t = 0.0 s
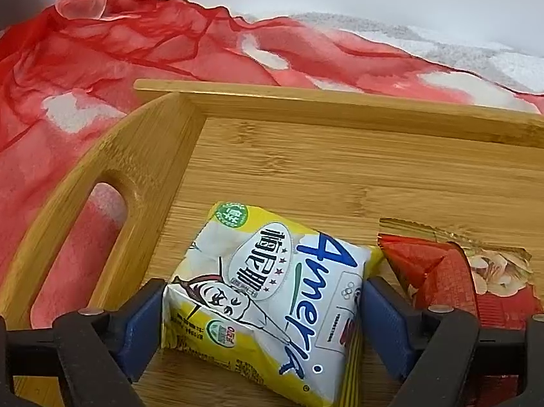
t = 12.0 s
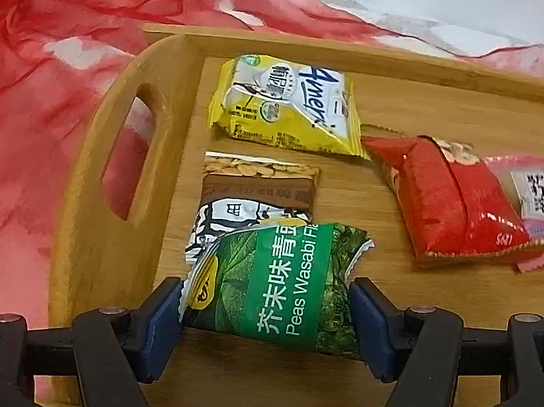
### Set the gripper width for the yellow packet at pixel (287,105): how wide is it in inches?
3.1 in

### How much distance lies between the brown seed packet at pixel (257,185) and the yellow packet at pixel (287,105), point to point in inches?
2.2 in

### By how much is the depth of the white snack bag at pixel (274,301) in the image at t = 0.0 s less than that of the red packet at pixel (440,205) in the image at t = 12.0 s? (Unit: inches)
1.3 in

